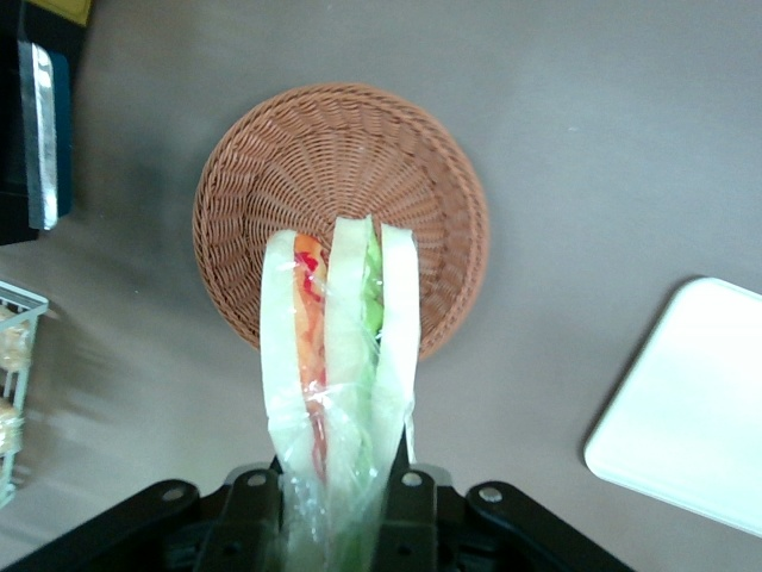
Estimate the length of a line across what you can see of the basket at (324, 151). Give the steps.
True size ≈ 28.8 cm
Edge pixels: (194, 208), (487, 227)
Apparent size = √((487 - 194)² + (227 - 208)²) = 294 px
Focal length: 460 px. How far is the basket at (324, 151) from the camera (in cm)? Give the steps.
Distance = focal length · true size / apparent size = 460 · 28.8 / 294 = 45.1 cm
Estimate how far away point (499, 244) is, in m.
0.495
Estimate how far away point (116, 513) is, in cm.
10.1
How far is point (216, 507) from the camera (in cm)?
11.2
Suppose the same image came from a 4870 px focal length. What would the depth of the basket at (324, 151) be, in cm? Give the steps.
Distance = focal length · true size / apparent size = 4870 · 28.8 / 294 = 477.1 cm
